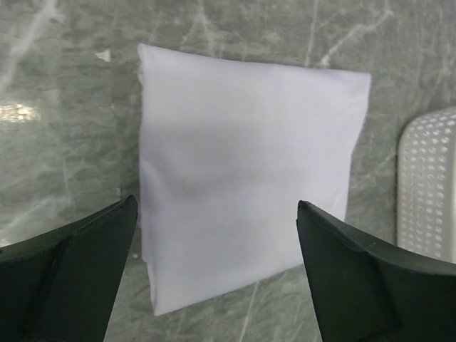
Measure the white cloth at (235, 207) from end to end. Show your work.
Physical size ~ 20.8 cm
Edges: (224, 292), (254, 63)
Size in the image = sqrt((254 - 224)**2 + (292 - 63)**2) = 231 px
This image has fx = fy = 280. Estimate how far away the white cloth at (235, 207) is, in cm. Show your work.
Depth = focal length * physical size / size in the image = 280 * 20.8 / 231 = 25.2 cm
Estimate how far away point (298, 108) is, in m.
0.27
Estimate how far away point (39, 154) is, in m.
0.19
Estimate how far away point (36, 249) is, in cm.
7.8
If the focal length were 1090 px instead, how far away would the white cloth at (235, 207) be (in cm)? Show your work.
Depth = focal length * physical size / size in the image = 1090 * 20.8 / 231 = 98.1 cm
